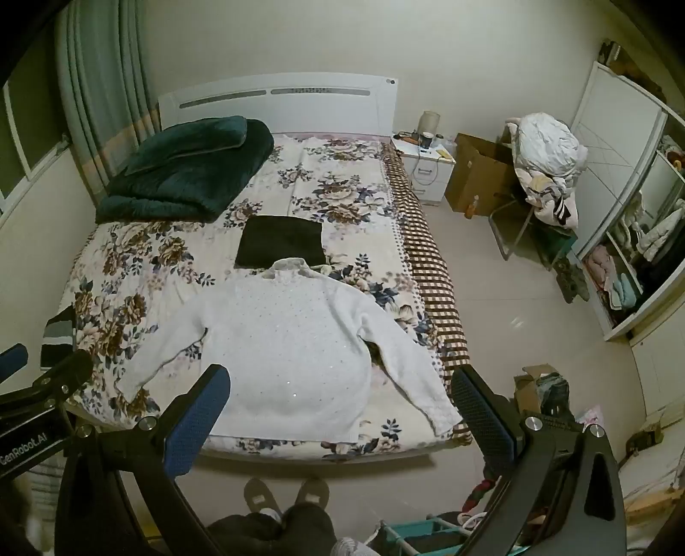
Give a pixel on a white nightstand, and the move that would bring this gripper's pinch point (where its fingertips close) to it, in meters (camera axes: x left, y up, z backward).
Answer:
(424, 165), offset (-0.613, 0.929, -1.544)

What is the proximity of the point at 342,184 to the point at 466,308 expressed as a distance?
1.01m

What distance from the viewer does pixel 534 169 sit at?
1262 mm

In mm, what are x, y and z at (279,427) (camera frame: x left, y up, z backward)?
(164, -379, -631)

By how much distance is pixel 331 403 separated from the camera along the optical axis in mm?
669

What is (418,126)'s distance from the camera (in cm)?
172.4

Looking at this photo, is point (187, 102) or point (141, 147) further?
point (187, 102)

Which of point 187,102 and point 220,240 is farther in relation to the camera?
point 187,102

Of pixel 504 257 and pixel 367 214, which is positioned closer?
pixel 367 214

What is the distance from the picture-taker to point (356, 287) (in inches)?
34.61

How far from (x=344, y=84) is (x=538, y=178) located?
1471mm

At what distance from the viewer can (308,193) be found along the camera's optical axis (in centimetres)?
119.0

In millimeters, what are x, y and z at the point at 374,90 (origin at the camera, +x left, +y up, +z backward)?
(-253, 1414, -1469)

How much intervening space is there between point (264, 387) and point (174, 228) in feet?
2.80

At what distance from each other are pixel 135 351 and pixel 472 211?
2.33 metres

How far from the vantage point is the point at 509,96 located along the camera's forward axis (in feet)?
4.37

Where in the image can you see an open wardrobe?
(634, 257)

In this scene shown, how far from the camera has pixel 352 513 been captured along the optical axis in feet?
2.60

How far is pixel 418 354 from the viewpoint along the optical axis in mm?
738
